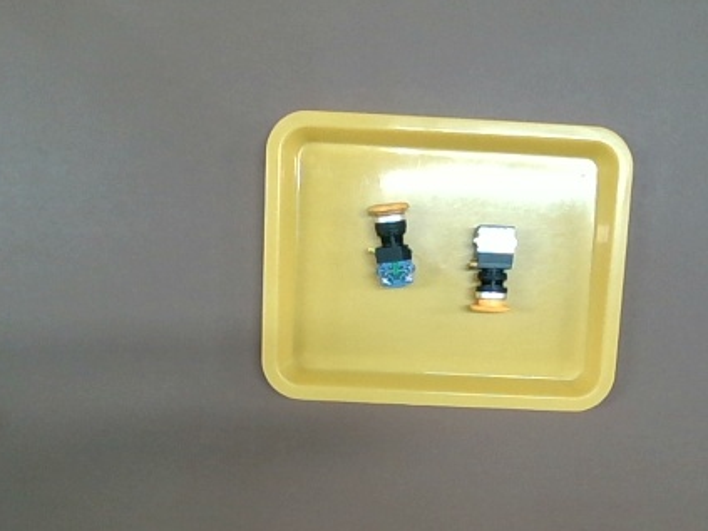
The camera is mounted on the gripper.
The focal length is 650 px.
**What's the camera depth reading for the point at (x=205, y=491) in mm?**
around 651 mm

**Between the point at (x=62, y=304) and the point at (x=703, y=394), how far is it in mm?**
around 636 mm

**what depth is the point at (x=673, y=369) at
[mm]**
around 603 mm

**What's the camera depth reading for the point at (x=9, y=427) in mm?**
around 666 mm

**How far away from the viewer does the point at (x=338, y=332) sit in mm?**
around 633 mm

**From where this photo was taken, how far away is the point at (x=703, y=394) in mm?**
around 601 mm

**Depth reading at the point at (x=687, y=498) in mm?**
around 606 mm

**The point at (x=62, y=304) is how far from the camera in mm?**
around 656 mm

